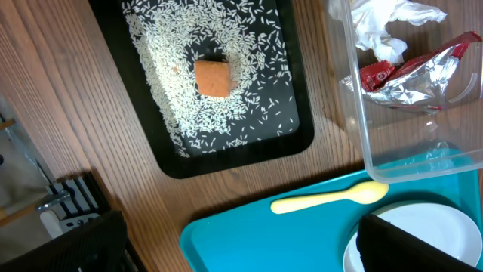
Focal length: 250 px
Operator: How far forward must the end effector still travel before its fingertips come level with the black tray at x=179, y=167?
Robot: 195 millimetres.
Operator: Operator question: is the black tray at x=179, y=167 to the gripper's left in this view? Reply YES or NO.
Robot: YES.
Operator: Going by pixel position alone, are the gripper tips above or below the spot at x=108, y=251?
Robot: Above.
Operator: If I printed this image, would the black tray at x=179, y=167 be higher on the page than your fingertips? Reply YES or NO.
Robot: YES.
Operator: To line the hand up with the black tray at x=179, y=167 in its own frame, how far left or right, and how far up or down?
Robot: Left by 80 millimetres, down by 102 millimetres.
